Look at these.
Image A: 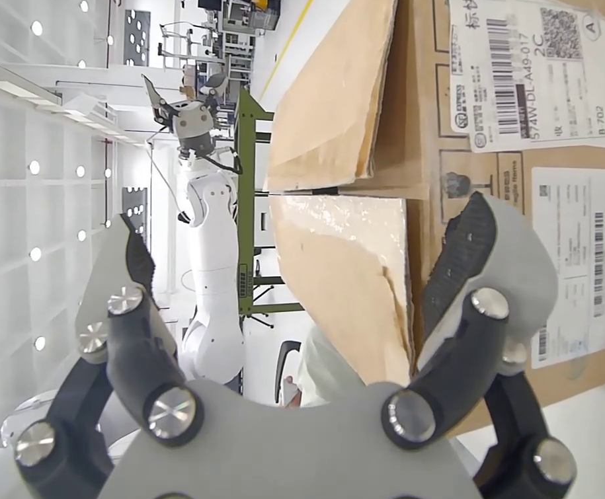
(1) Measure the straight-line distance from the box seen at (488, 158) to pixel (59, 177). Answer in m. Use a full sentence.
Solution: The direct distance between the box seen at (488, 158) and pixel (59, 177) works out to 7.2 m.
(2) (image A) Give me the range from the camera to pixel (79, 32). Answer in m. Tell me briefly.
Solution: Pixel (79, 32) lies at roughly 4.8 m from the camera.
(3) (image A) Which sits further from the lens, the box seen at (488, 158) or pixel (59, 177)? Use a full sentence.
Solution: Between pixel (59, 177) and the box seen at (488, 158), the greater distance from the camera belongs to pixel (59, 177).
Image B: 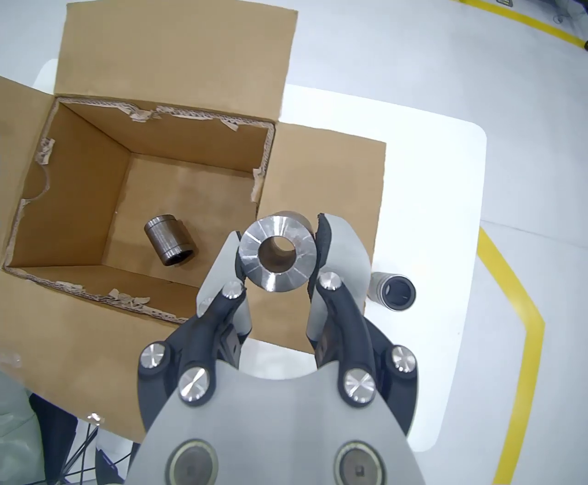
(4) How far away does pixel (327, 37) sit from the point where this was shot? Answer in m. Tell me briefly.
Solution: The range from the camera to pixel (327, 37) is 1.2 m.
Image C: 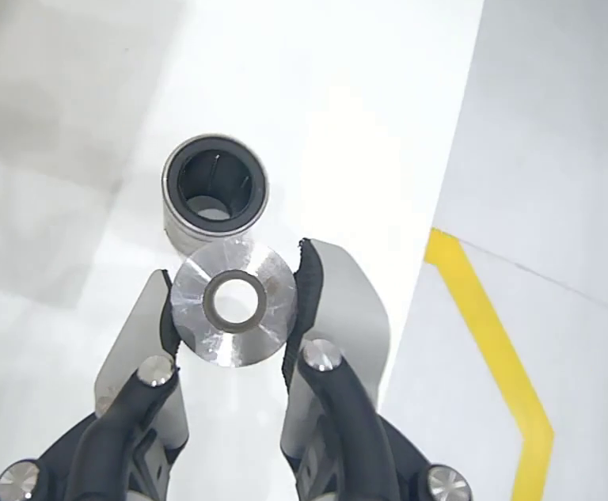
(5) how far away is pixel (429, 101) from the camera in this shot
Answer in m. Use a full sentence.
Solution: From where the picture was taken, pixel (429, 101) is about 0.3 m away.
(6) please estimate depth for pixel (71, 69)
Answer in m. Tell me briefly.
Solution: The picture puts pixel (71, 69) at a depth of 0.2 m.
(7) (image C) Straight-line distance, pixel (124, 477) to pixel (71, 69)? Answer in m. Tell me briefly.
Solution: Pixel (124, 477) and pixel (71, 69) sit about 0.3 m from each other.
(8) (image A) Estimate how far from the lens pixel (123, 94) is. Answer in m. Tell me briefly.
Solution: Looking through the camera, pixel (123, 94) is about 5.1 m away.
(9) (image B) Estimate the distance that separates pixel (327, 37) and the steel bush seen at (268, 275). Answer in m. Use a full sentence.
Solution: Pixel (327, 37) and the steel bush seen at (268, 275) are 1.6 m apart.
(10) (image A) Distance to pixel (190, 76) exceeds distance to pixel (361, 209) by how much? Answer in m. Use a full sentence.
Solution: Behind pixel (361, 209), at a greater camera distance, sits pixel (190, 76), by 4.5 m.
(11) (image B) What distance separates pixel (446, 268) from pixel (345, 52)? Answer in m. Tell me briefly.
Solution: Pixel (446, 268) and pixel (345, 52) are 1.3 m apart.
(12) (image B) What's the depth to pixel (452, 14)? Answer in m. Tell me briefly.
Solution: The picture puts pixel (452, 14) at a depth of 1.1 m.
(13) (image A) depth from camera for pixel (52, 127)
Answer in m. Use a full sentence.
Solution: By my estimate, pixel (52, 127) is 5.1 m from the camera.
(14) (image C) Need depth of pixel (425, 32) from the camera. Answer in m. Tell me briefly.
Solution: Pixel (425, 32) sits 0.3 m from the camera.
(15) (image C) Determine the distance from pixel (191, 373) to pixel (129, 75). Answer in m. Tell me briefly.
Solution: Going straight from pixel (191, 373) to pixel (129, 75) covers 0.2 m.
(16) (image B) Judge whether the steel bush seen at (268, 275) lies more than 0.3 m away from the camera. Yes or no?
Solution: no
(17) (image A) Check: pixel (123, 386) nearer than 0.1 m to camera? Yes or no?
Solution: yes
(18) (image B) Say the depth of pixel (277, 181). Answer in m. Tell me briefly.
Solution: Measured from the camera, pixel (277, 181) is 0.2 m away.
